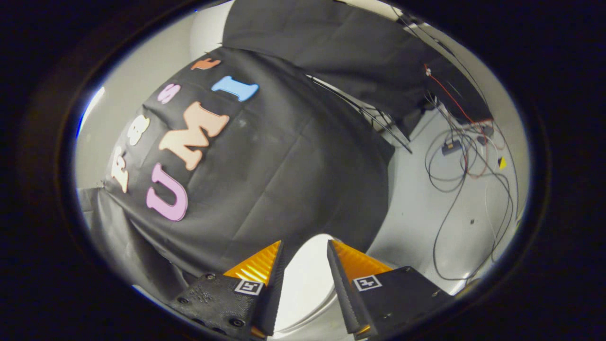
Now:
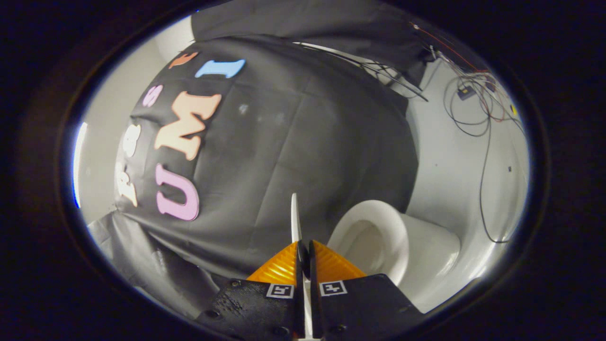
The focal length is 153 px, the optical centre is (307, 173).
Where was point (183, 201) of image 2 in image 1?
[172, 203]
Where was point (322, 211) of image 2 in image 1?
[292, 238]
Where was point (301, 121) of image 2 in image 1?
[291, 160]
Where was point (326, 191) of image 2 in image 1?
[299, 222]
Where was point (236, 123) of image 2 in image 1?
[236, 147]
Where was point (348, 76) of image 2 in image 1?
[344, 123]
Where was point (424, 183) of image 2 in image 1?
[388, 229]
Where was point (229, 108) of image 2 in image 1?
[234, 132]
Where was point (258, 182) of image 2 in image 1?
[244, 204]
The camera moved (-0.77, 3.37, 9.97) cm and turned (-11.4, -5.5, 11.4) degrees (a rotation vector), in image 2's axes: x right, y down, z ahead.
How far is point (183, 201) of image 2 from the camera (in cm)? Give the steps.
Match in image 1: (172, 203)
Lens distortion: too large to triangulate
Depth by eye: about 53.8 cm
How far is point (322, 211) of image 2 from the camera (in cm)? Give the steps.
Match in image 1: (292, 238)
Lens distortion: too large to triangulate
Depth by eye: about 56.3 cm
